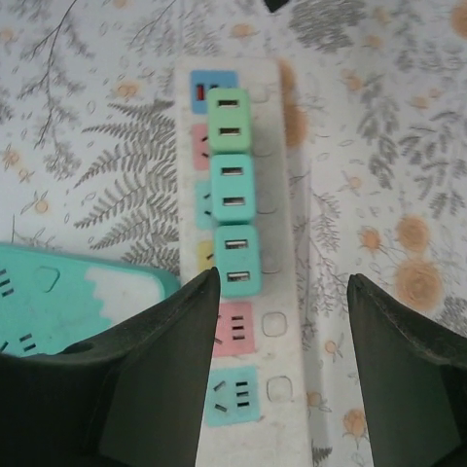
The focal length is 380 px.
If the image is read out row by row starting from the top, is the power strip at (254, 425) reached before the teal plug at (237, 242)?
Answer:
no
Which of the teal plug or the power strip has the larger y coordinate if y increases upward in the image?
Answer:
the teal plug
